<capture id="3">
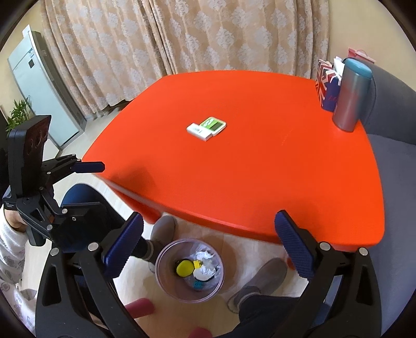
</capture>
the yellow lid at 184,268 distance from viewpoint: 502 millimeters.
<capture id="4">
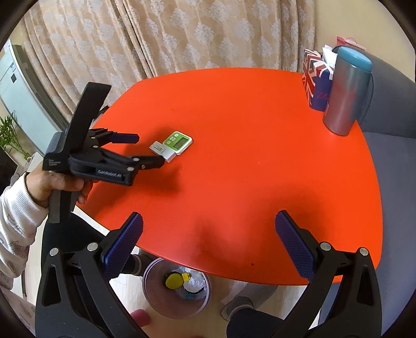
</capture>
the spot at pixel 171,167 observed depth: 255 millimeters.
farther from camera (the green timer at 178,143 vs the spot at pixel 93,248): The green timer at 178,143.
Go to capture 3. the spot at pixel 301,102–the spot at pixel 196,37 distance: 1027 millimeters.
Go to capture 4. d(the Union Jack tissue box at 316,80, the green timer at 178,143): 290 millimeters.
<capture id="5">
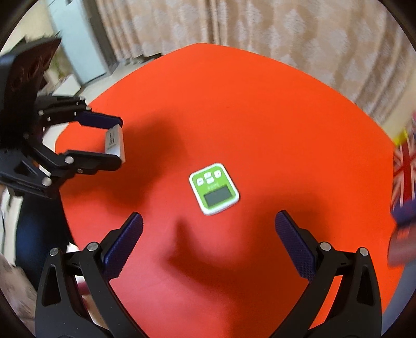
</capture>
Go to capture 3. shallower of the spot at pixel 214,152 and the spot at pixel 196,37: The spot at pixel 214,152.
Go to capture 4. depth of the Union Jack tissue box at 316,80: 218 millimeters.
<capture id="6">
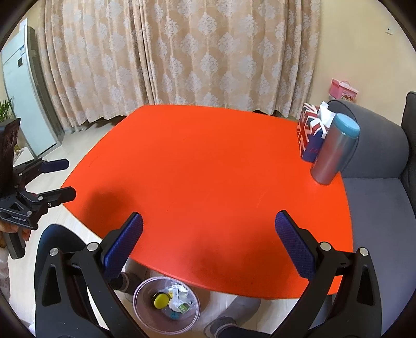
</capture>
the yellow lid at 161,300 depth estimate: 426 millimeters.
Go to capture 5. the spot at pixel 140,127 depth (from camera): 225 millimeters.
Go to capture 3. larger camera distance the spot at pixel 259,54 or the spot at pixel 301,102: The spot at pixel 259,54.
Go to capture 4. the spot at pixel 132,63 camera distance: 958 millimeters.
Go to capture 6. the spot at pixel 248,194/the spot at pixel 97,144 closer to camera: The spot at pixel 248,194.
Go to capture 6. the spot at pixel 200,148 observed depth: 401 millimeters.
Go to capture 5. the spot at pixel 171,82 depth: 280 millimeters.
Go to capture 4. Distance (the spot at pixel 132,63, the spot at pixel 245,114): 1188 millimeters.
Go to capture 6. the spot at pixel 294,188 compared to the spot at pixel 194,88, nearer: The spot at pixel 294,188.
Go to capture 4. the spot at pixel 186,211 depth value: 206 millimeters.
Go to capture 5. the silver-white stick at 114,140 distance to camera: 145 millimeters.
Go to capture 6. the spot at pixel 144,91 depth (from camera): 1141 millimeters.
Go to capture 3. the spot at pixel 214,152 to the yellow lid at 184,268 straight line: 464 millimeters.
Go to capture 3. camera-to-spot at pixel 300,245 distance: 71 millimeters.
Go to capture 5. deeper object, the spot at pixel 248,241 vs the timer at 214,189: The timer at 214,189.
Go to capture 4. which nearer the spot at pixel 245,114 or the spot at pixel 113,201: The spot at pixel 113,201.
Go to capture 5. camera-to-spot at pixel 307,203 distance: 149 millimeters.
